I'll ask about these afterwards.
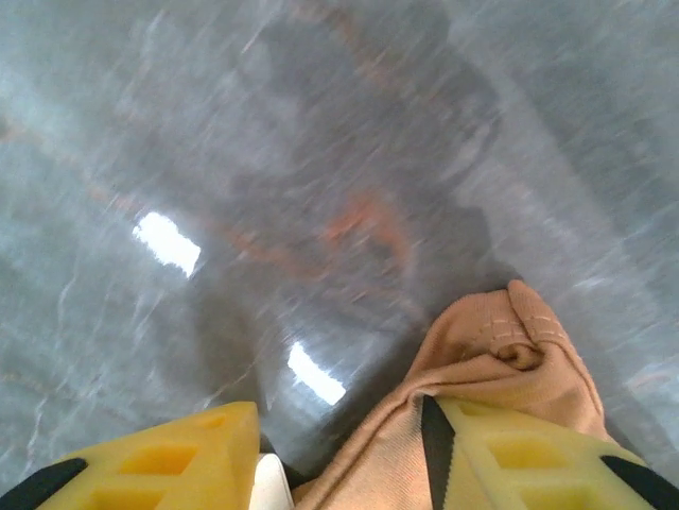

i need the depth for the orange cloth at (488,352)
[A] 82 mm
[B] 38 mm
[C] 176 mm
A
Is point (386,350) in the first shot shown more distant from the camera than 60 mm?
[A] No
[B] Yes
B
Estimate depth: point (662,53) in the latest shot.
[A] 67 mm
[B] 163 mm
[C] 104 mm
A
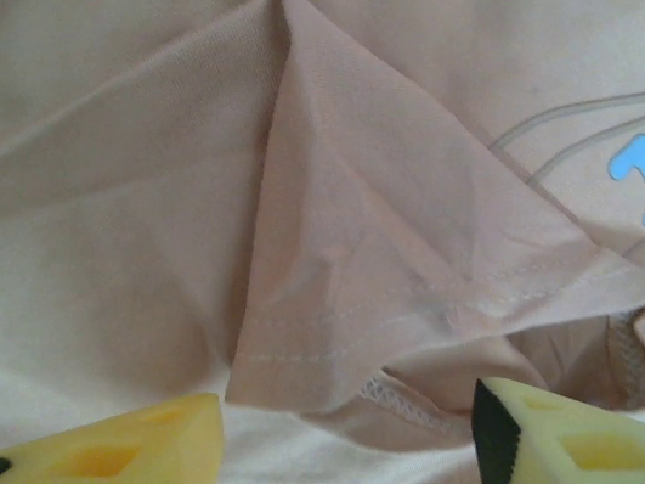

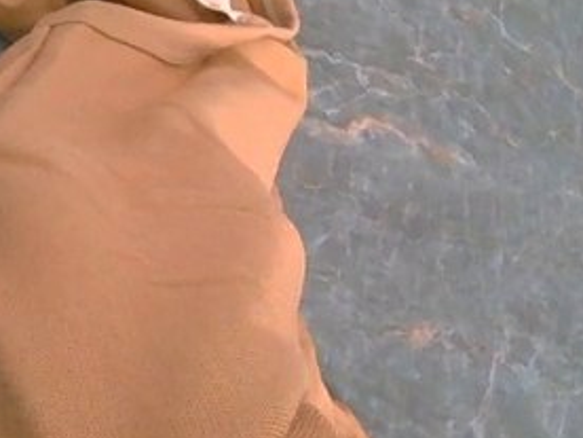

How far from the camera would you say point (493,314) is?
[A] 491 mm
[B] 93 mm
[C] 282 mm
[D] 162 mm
A
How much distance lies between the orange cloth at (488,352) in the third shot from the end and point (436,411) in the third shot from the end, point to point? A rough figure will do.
16 mm.
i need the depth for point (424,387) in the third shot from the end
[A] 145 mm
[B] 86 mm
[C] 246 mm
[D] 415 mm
B
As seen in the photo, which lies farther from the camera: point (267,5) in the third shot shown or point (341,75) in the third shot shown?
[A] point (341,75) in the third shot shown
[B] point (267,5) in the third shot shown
A
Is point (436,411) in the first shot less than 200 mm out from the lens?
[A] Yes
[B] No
A
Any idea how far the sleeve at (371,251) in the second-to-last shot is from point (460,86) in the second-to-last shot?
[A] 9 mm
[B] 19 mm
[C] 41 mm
C
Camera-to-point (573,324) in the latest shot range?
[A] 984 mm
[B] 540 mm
B
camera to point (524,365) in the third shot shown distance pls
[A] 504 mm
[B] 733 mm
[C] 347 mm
A
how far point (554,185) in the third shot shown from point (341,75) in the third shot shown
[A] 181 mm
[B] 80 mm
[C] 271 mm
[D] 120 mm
A
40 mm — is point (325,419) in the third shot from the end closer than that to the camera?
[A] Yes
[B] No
B
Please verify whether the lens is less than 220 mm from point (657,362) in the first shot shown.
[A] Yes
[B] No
A
